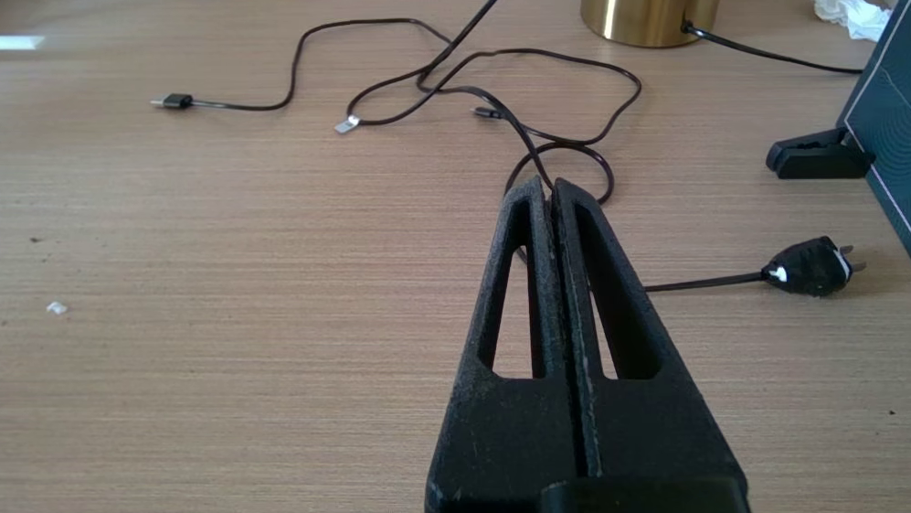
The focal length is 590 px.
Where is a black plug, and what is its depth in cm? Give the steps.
Position in the image: (810, 269)
Endpoints: (801, 243), (825, 296)
Size in pixels = sqrt((825 - 801)^2 + (296 - 243)^2) = 58 px
True size ≈ 3.2 cm
Distance from the camera = focal length * true size / size in pixels = 590 * 3.2 / 58 = 32.6 cm
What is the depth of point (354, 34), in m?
0.525
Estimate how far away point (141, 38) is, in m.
0.523
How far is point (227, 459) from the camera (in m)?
0.273
